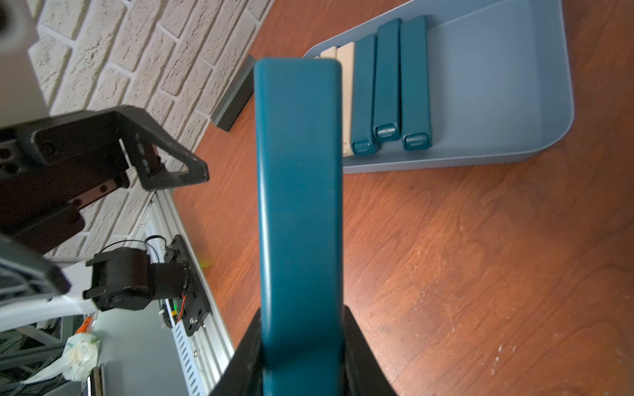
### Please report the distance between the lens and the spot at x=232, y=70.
24.1 inches.

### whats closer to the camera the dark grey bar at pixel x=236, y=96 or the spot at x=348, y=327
The spot at x=348, y=327.

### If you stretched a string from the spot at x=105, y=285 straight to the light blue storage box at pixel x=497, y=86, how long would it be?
22.8 inches.

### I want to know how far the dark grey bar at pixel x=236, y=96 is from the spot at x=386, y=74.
13.0 inches.

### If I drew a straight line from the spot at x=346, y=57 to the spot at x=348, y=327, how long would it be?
12.3 inches.

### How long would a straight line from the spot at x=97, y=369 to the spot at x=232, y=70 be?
32.5 inches.

